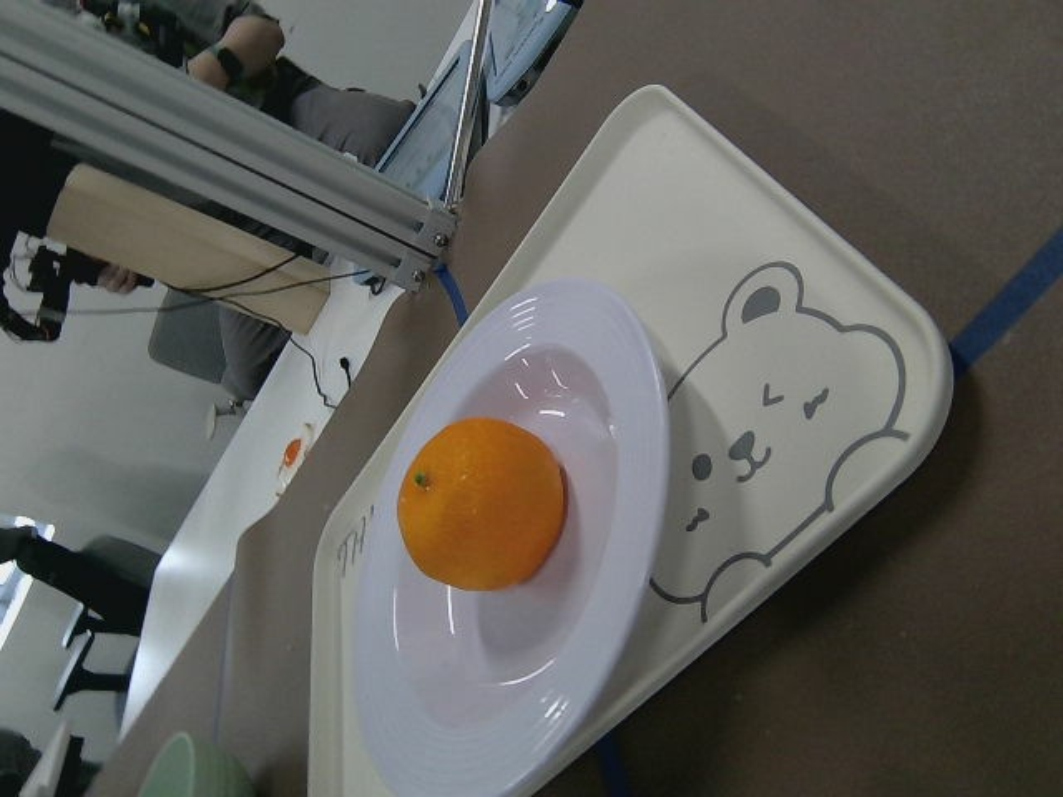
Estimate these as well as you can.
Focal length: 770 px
**Give me the width of the orange located at (482, 493), please.**
70 mm

